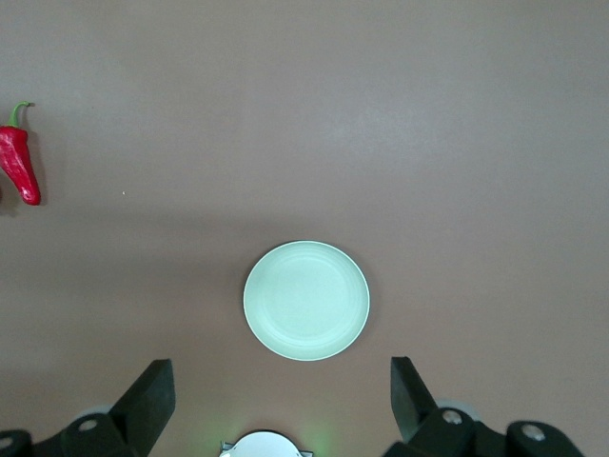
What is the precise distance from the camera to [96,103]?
2.040 feet

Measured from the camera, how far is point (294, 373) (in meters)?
0.70

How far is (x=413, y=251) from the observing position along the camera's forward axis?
64.9 centimetres

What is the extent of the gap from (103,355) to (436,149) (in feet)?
2.38

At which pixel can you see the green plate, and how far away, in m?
(306, 300), 0.666 m

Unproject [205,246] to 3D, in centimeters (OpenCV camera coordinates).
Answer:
(-18.2, 2.9, 66.0)

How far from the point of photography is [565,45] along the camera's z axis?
580mm

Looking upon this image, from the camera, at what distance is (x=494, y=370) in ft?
2.24

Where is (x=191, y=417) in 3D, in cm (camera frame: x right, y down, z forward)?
(-22.8, 37.1, 72.4)

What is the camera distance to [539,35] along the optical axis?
579 millimetres

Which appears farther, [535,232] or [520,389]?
[520,389]

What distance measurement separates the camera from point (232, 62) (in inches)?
23.70

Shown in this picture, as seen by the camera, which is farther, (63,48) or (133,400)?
(63,48)

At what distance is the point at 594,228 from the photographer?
630 mm

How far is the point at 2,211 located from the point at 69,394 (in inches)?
14.74

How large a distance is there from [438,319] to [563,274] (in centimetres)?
23.3

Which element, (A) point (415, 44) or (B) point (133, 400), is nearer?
(B) point (133, 400)

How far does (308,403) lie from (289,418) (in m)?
0.05
